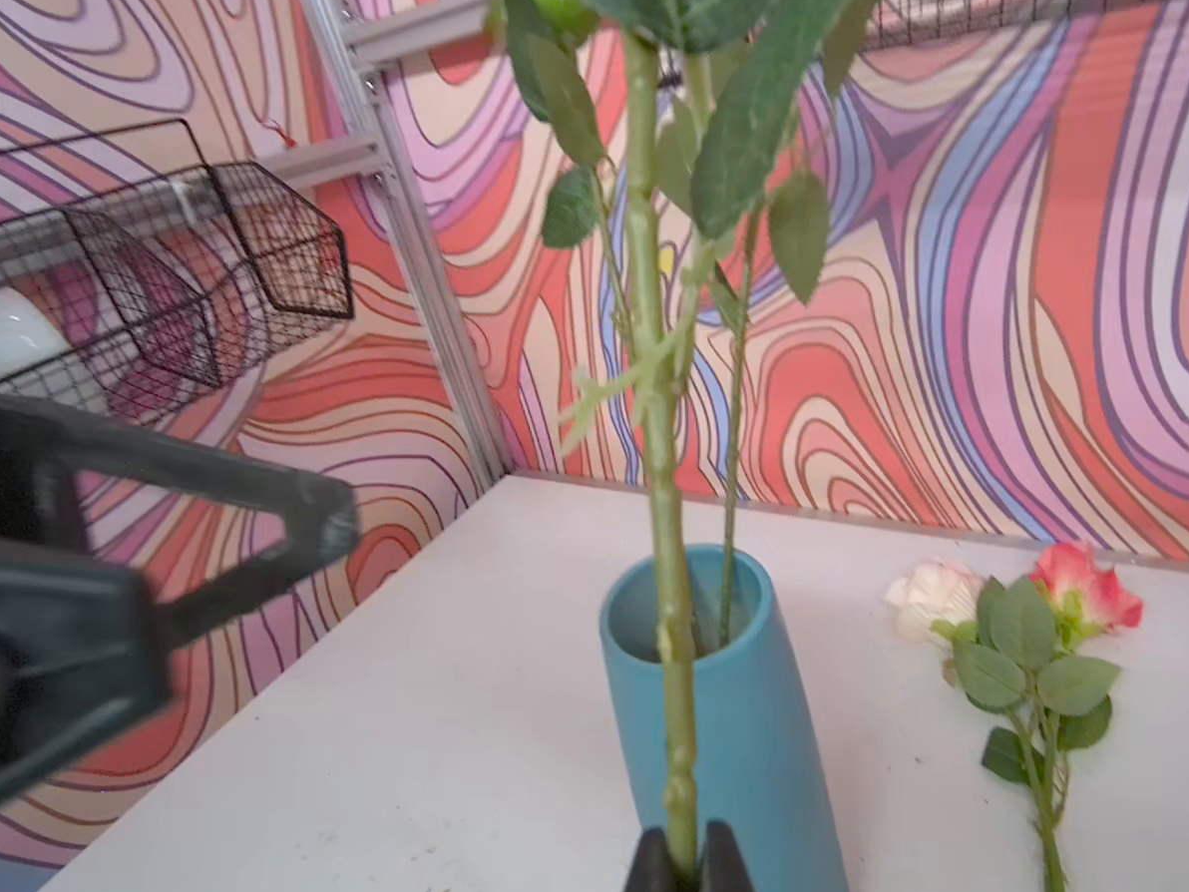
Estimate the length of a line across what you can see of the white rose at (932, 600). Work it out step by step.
Physical size: about 6.6 cm
Opposite edges: (895, 624), (974, 574)
Size in pixels = sqrt((974 - 895)^2 + (624 - 574)^2) = 93 px
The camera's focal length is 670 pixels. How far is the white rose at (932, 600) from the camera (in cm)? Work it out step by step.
Depth = focal length * physical size / size in pixels = 670 * 6.6 / 93 = 47.5 cm
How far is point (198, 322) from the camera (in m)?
0.589
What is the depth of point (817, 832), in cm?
29.6
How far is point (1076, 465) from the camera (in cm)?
55.2
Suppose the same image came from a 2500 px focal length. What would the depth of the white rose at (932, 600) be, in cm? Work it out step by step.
Depth = focal length * physical size / size in pixels = 2500 * 6.6 / 93 = 177.4 cm
